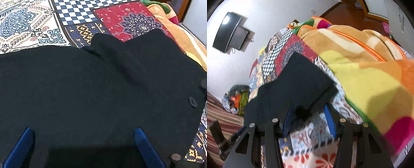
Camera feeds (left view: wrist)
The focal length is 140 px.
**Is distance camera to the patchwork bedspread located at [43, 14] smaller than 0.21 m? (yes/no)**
No

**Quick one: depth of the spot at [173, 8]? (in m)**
1.299 m

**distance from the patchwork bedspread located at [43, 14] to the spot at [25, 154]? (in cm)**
29.0 cm

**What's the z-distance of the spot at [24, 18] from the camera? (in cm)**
24.2 cm

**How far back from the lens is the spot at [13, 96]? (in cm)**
10.8 cm

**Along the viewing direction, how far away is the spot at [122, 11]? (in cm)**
32.6 cm

